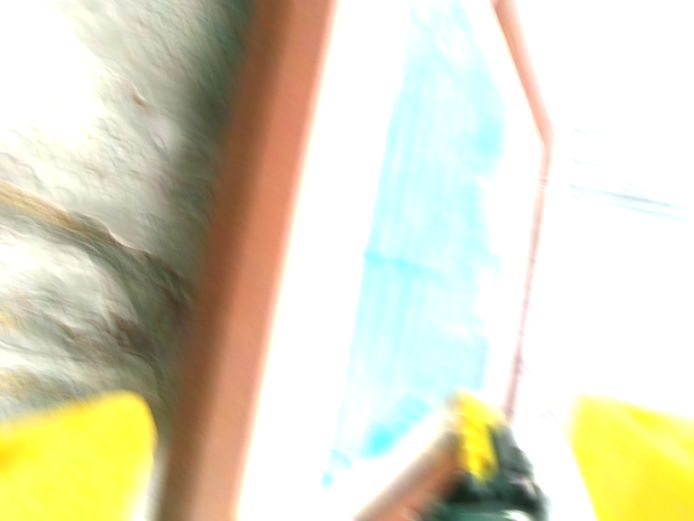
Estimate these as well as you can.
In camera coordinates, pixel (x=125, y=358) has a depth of 0.148 m.
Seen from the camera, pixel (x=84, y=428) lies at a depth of 0.074 m.
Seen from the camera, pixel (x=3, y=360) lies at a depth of 0.117 m.
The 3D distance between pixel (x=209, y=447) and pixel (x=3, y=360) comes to 0.063 m.
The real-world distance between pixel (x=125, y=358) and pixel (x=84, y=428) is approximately 0.081 m.
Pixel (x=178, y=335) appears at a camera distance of 0.163 m.
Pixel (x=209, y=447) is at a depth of 0.114 m.
